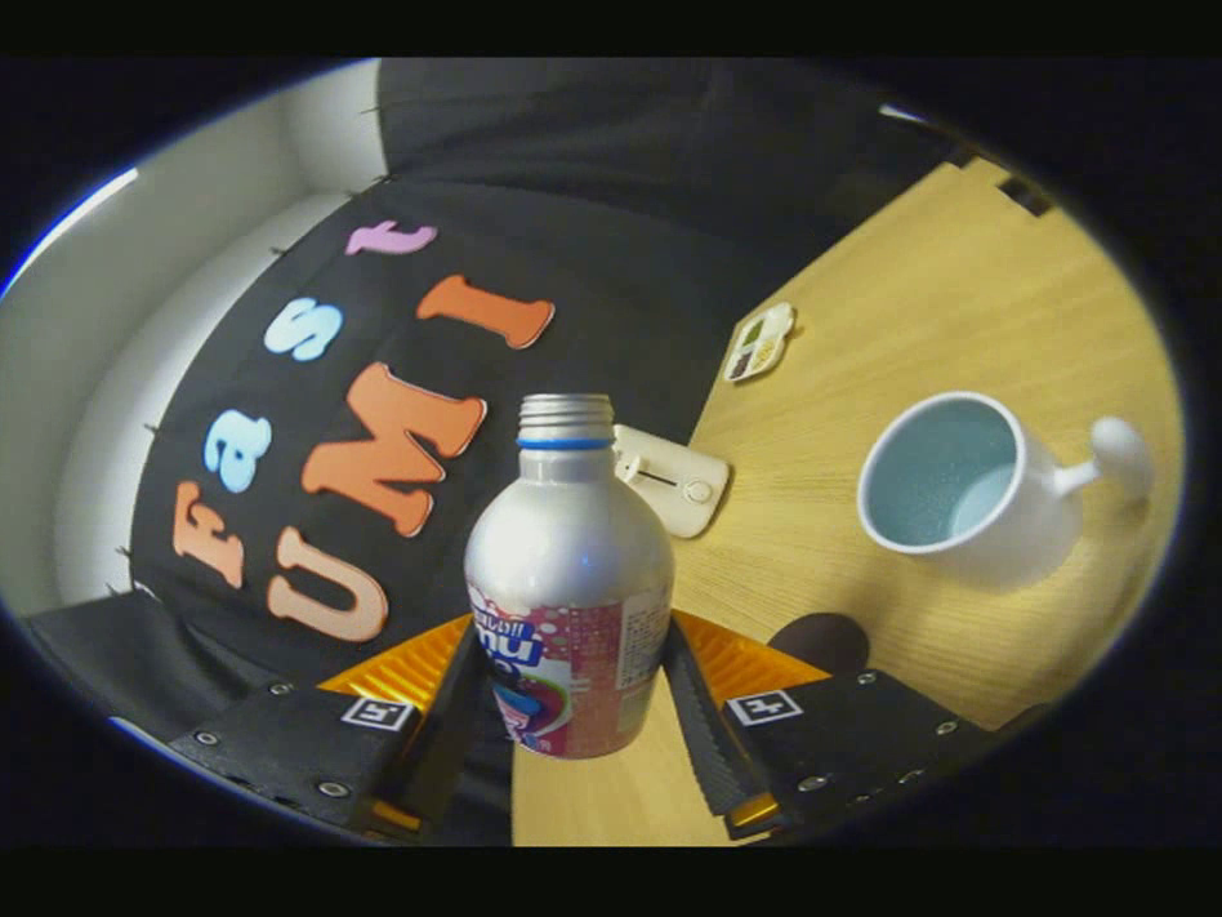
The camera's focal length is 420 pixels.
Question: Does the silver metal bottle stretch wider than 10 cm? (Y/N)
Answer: N.

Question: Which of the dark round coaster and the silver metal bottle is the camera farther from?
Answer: The dark round coaster.

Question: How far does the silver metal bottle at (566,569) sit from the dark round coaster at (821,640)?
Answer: 22.1 cm.

